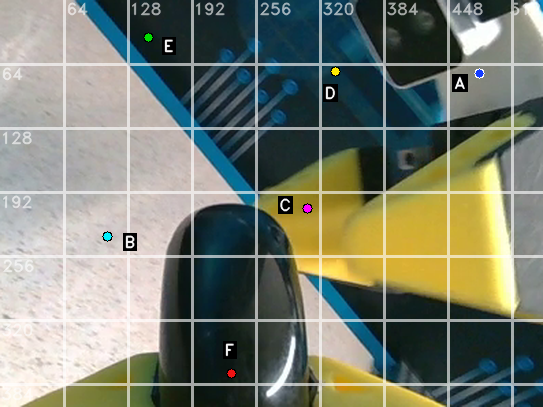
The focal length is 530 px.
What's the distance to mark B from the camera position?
18.1 inches

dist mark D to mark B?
14.8 inches

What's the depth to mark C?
8.3 inches

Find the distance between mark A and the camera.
8.2 inches

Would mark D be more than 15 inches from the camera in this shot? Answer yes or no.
yes

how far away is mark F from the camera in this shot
2.5 inches

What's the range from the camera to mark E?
29.8 inches

